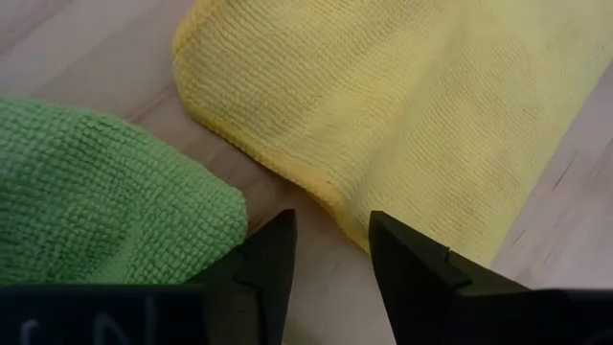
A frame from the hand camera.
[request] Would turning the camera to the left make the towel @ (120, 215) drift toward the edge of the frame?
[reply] no
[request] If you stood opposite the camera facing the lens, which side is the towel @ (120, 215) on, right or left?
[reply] right
